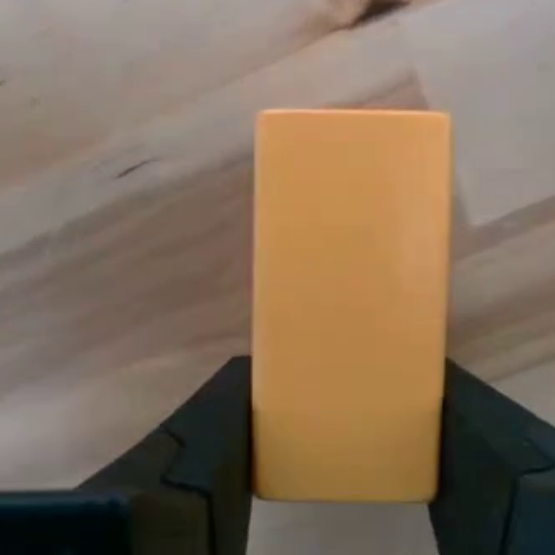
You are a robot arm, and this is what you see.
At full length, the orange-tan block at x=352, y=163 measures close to 5.9cm.
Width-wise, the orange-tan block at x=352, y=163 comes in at 2.9cm.
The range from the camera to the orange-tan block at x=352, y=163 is 8.2cm.
